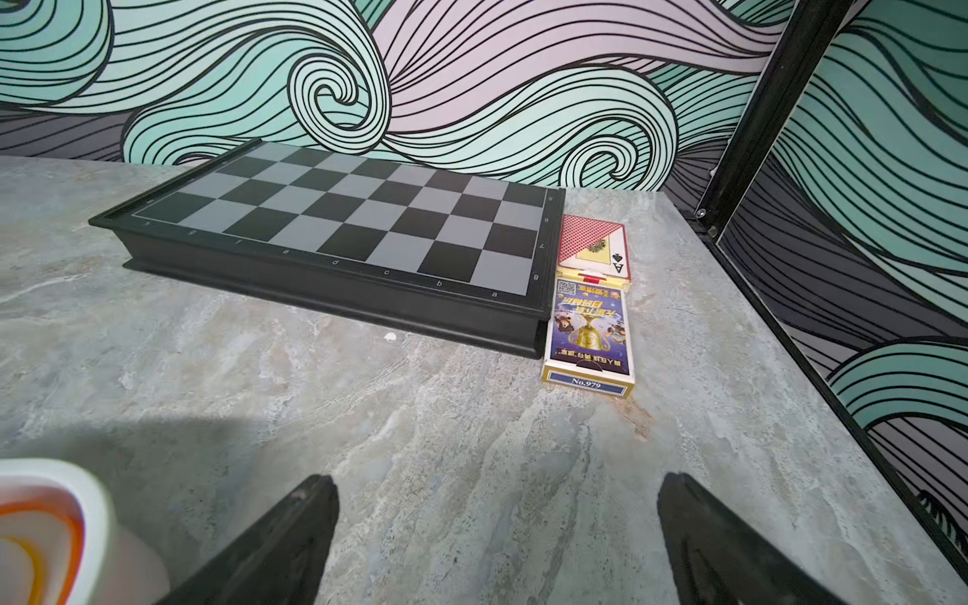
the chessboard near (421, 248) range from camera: 26.6 cm
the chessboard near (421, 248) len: 35.1 cm
